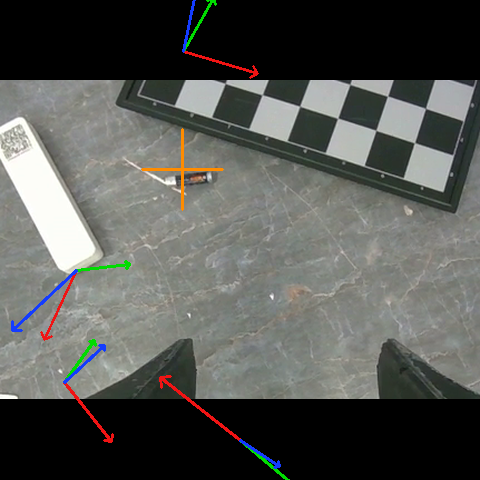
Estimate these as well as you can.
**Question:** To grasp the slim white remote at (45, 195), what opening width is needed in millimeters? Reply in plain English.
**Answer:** I'd put it at 40 mm.

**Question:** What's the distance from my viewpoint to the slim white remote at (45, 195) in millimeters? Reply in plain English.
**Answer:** About 412 mm from the camera.

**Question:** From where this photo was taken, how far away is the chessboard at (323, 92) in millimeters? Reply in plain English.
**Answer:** Looks like 430 mm.

